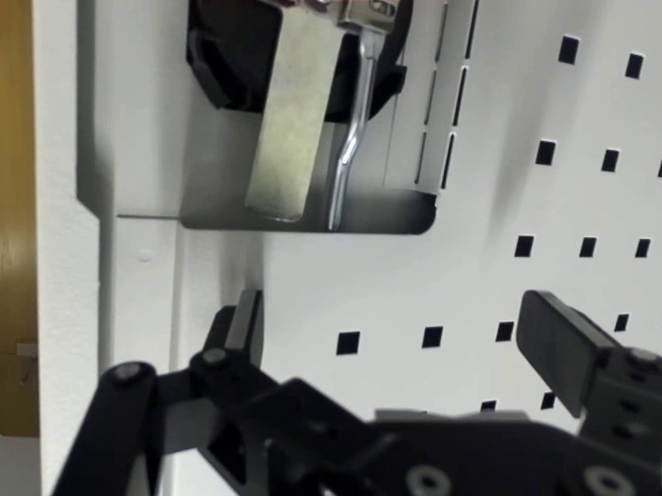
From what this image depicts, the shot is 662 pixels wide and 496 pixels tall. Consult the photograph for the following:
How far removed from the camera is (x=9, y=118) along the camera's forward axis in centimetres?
217.0

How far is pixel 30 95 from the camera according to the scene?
85.09 inches

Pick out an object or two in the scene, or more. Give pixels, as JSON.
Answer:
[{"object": "bent rod", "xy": [350, 138]}, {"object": "grey cabinet door", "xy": [378, 275]}, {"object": "flat metal plate", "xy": [295, 117]}]

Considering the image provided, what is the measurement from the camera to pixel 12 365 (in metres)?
2.374

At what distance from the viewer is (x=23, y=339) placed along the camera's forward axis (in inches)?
92.69
